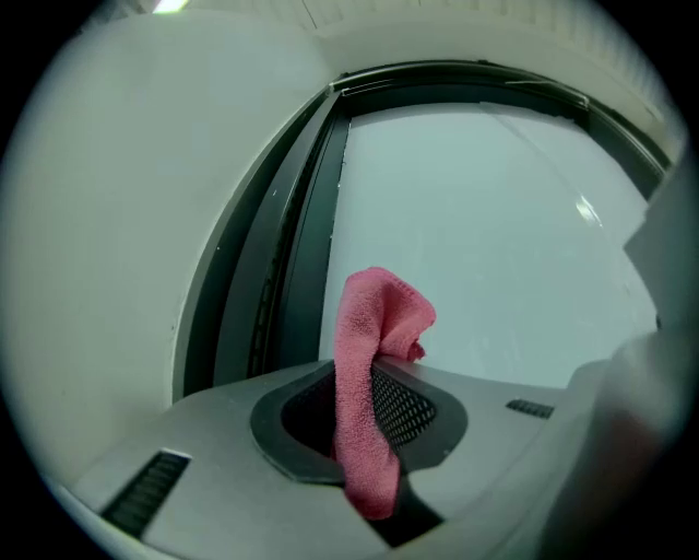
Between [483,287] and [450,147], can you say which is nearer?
[483,287]

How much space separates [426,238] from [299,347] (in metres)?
0.162

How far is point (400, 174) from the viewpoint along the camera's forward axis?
0.216 metres

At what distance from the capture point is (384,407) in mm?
76

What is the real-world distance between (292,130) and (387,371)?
32.7cm

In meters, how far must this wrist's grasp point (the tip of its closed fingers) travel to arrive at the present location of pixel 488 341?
0.107

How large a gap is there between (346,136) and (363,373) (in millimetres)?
448

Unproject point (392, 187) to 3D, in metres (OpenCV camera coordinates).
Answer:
(0.056, -0.125, 0.209)

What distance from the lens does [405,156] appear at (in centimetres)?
23.0

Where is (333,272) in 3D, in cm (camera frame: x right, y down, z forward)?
(-2.1, -0.5, 18.3)

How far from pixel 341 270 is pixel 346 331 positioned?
3.78 inches

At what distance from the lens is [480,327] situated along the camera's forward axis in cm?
11.7

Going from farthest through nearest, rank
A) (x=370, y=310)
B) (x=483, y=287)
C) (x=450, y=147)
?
(x=450, y=147), (x=483, y=287), (x=370, y=310)

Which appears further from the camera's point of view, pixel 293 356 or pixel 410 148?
pixel 410 148

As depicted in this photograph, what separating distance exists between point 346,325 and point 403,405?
0.052 meters

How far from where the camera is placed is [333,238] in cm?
20.3

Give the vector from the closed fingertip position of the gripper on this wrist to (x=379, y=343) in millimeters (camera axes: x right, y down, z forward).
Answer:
(10, -11, -10)

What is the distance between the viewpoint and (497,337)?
109 millimetres

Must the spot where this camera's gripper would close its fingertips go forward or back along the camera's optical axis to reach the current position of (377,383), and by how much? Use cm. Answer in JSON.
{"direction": "back", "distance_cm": 2.4}

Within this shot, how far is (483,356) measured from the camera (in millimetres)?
108

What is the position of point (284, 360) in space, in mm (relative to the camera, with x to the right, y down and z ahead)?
(-51, 62, 111)

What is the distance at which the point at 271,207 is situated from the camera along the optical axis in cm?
13.2

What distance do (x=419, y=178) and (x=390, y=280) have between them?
0.600 feet

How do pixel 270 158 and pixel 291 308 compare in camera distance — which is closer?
pixel 291 308

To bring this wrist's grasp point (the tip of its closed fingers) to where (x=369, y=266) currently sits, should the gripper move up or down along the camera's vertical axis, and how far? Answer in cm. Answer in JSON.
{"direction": "up", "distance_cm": 6.5}

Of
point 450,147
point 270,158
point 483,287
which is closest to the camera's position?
point 483,287

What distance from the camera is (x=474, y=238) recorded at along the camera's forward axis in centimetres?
14.7
